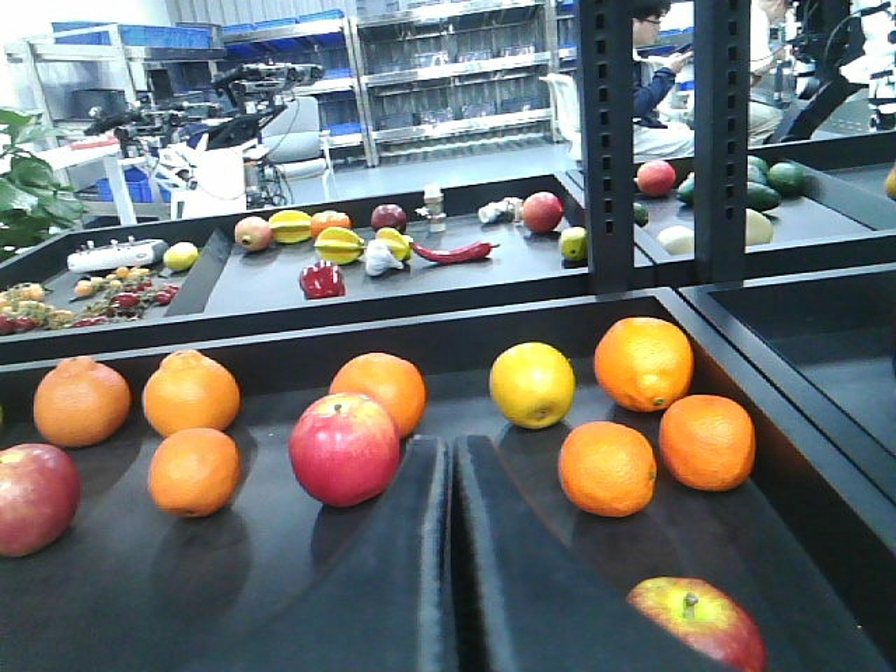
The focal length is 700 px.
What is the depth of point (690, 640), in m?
0.35
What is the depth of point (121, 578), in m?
0.56
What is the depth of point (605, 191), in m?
0.81
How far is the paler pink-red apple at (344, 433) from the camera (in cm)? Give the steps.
True span: about 9.9 cm
Edges: (344, 394), (344, 506)
Span in the image = 506 - 394 = 112 px
Distance = focal length * true span / span in the image = 700 * 9.9 / 112 = 61.9 cm
